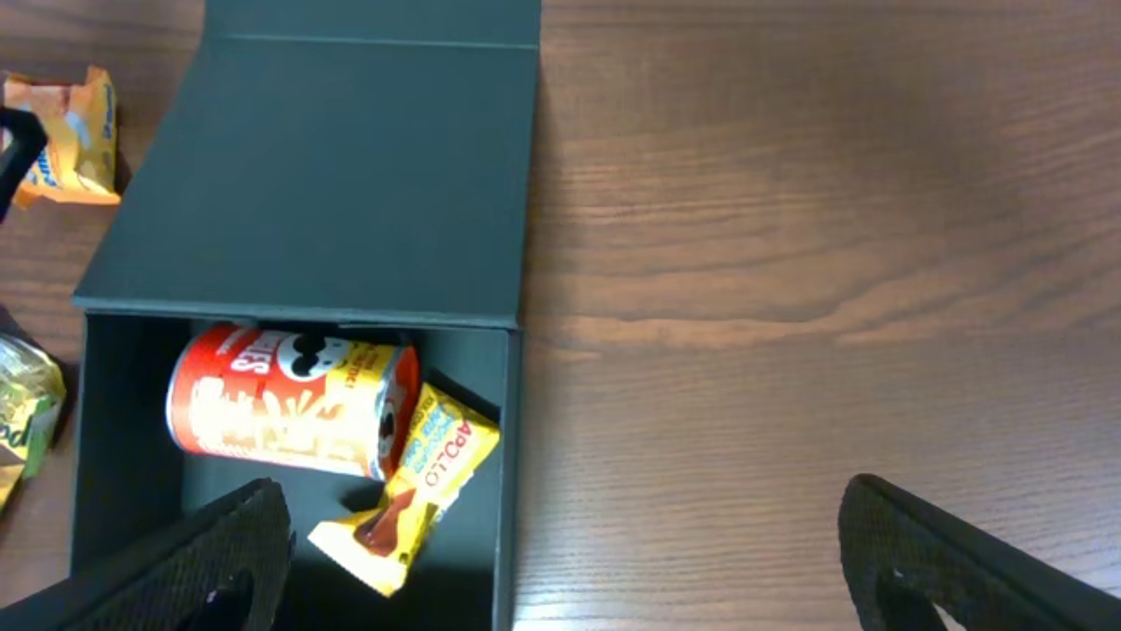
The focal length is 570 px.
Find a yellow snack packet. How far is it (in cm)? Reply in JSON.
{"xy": [72, 174], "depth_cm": 31.1}
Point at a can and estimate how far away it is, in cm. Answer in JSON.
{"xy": [293, 400], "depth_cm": 26.3}
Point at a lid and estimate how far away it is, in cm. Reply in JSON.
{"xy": [324, 207], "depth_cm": 28.0}
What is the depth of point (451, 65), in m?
0.331
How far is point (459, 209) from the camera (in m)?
0.281
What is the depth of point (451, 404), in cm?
31.6
